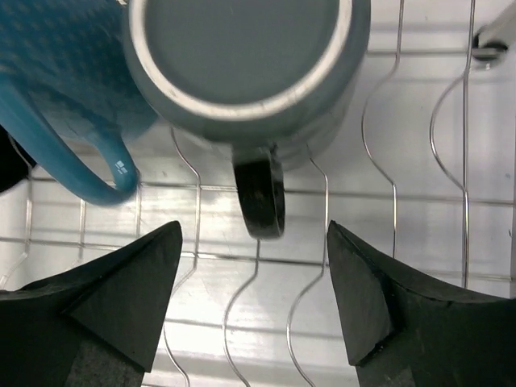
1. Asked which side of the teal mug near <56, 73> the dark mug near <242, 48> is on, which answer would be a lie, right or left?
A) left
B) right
A)
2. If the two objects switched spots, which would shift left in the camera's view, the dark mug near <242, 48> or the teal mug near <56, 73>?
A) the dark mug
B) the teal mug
A)
